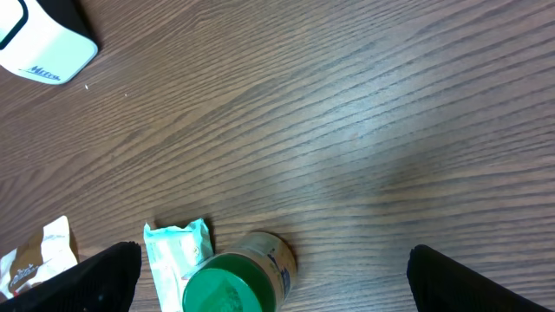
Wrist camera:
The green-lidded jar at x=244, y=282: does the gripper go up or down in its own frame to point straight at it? Down
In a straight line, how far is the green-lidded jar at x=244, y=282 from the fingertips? 0.107 m
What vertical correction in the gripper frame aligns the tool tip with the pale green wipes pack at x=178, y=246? 0.122 m down
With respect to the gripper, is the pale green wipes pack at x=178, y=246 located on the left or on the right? Left
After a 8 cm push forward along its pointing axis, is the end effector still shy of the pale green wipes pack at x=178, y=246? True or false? True
